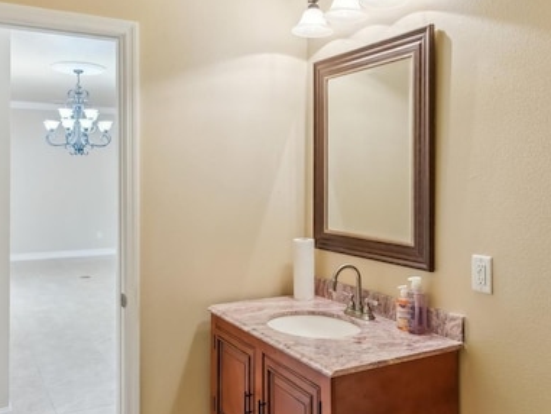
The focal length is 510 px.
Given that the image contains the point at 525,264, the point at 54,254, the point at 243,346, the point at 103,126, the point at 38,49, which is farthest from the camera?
the point at 54,254

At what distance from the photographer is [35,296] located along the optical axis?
20.4 ft

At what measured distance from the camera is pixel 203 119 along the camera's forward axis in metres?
2.30

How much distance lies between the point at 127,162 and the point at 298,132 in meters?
0.87

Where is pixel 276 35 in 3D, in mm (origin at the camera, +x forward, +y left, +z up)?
(2471, -6, 836)

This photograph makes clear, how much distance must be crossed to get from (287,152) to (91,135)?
7085 millimetres

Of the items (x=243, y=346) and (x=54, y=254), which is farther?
(x=54, y=254)

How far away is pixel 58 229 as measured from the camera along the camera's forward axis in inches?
352

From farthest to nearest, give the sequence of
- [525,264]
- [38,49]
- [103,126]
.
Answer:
[103,126] > [38,49] > [525,264]

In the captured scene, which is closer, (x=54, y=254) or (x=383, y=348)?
(x=383, y=348)

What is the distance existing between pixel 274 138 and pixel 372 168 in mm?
567

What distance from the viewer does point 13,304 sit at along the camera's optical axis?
5776mm

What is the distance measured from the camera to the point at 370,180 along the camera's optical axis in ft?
7.04

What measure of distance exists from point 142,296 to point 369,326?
0.96m

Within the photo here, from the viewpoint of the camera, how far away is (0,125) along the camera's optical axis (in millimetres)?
2910

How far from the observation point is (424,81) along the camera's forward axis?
185cm

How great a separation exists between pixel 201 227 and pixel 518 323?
1332 mm

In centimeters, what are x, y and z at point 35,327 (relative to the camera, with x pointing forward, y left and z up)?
(488, 232, -116)

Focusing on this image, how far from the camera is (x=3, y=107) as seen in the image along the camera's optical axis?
2901mm

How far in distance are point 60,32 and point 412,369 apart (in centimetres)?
183

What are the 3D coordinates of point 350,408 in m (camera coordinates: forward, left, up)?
(1.53, -0.22, -0.60)

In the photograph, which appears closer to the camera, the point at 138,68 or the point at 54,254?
the point at 138,68

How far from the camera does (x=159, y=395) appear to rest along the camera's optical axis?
2240 millimetres
